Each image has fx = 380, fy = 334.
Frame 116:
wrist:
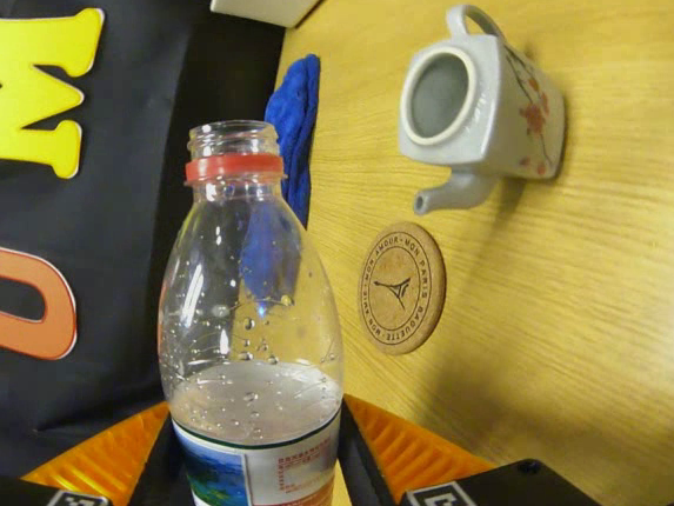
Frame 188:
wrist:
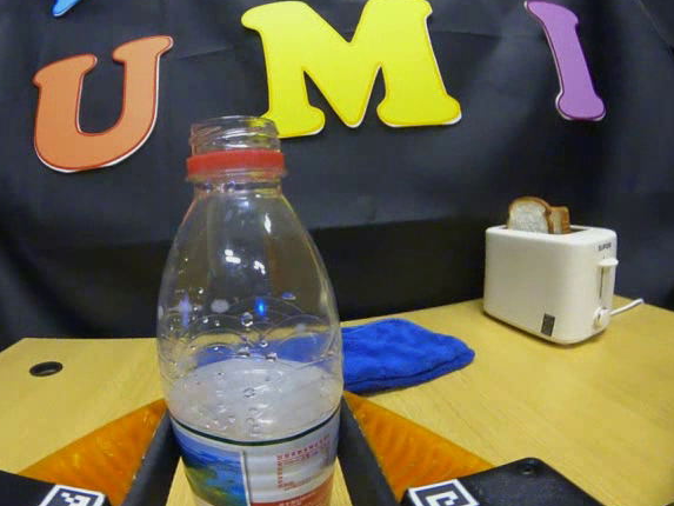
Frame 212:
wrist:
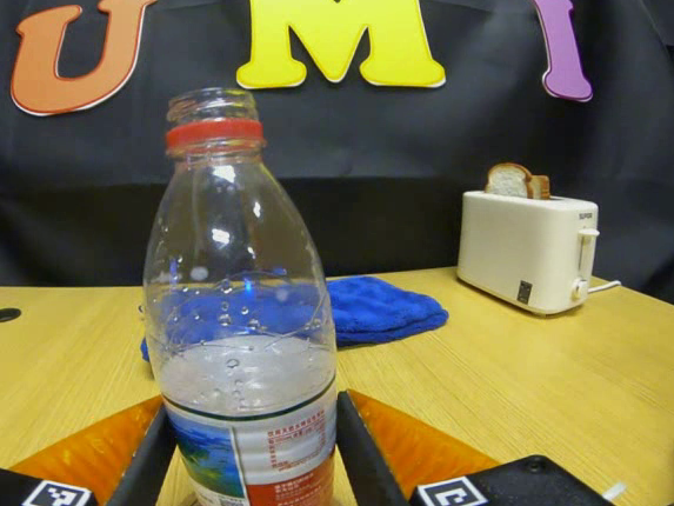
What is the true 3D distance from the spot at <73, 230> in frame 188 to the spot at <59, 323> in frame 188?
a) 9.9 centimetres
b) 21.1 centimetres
b
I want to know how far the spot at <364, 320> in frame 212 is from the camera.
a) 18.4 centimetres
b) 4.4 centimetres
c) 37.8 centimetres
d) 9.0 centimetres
c
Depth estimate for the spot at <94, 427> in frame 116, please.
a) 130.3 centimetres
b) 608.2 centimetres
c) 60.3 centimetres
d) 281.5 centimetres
c
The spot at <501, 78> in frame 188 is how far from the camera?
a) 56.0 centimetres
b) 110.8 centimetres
a
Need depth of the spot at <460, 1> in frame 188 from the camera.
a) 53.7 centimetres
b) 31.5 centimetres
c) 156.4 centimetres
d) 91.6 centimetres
a
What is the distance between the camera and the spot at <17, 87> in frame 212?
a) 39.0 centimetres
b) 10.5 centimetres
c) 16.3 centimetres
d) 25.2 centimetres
a
